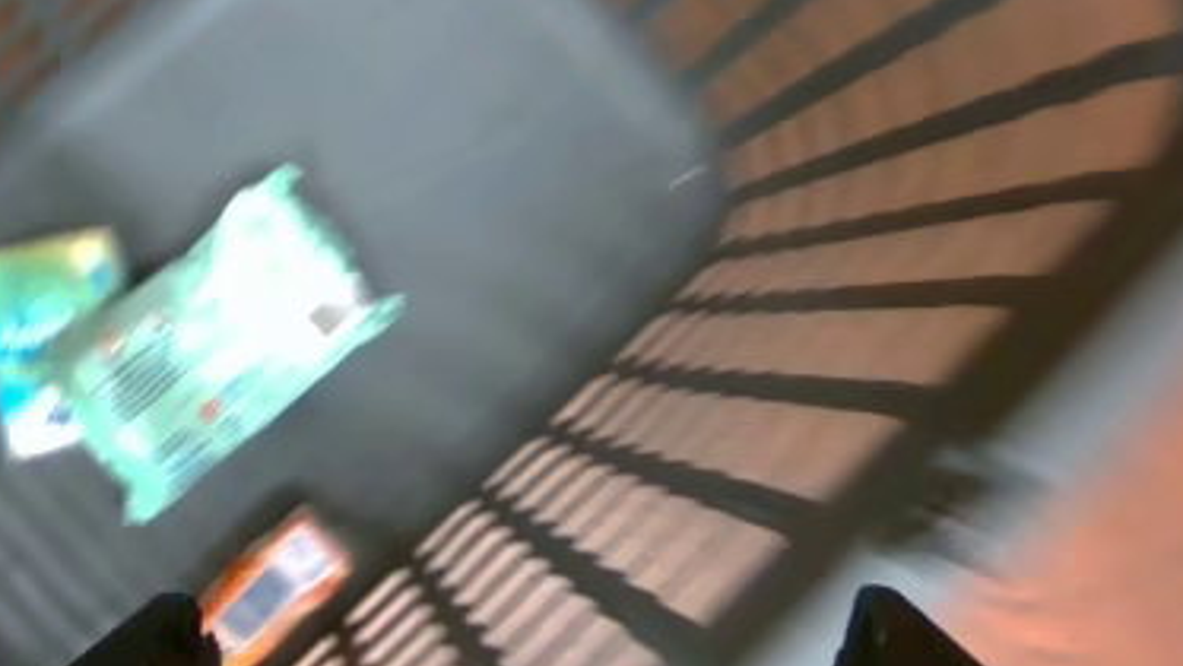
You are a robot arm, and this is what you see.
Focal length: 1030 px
At its longest, the green packet at (201, 353) measures roughly 0.121 metres.
The width of the green packet at (201, 353) is 0.068 metres.
